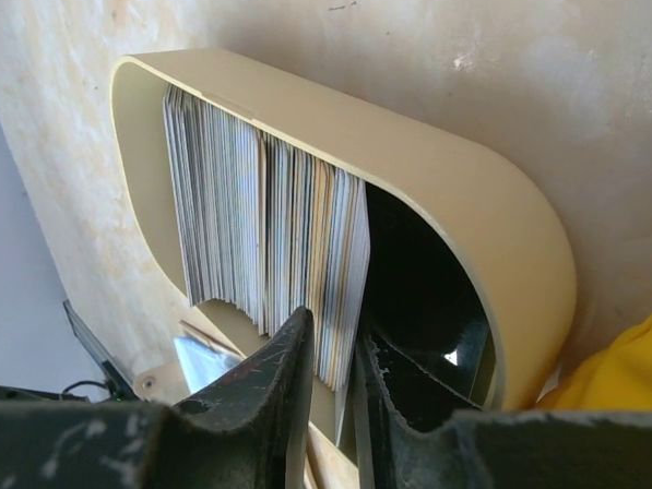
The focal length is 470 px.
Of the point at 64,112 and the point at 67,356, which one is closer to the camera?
the point at 64,112

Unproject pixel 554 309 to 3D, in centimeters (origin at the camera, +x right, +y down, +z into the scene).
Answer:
(5.0, 1.4, 10.0)

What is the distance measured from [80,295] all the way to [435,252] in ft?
2.318

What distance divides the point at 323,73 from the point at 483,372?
10.8cm

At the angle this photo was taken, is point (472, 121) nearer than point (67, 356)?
Yes

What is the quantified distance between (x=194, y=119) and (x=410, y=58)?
74 mm

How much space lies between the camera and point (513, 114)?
0.376 ft

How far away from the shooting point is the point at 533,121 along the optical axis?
0.111 meters

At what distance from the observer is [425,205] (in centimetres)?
9.0

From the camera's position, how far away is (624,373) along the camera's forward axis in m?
0.091

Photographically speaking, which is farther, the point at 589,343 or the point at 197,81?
the point at 197,81

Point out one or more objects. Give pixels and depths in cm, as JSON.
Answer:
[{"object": "credit cards", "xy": [252, 229], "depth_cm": 16.1}, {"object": "beige dish", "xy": [471, 191], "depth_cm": 9.8}]

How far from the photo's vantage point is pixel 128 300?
49.5cm

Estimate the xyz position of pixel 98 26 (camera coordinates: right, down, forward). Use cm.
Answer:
(-13.9, -13.3, 29.3)

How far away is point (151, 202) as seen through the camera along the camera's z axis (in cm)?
22.4

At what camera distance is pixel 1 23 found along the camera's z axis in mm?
478

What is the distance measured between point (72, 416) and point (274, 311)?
0.138 m

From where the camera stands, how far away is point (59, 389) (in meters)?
0.928
